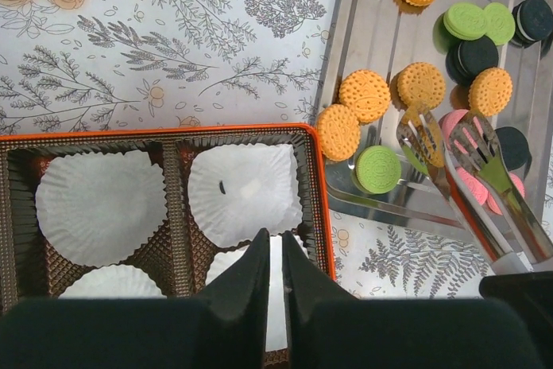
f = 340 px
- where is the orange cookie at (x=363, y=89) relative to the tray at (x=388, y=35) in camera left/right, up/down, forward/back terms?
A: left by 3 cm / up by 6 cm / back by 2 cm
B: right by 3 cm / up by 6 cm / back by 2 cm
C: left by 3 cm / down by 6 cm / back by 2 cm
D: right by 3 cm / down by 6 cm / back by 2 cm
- C
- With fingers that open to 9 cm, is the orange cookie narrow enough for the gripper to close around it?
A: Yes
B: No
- A
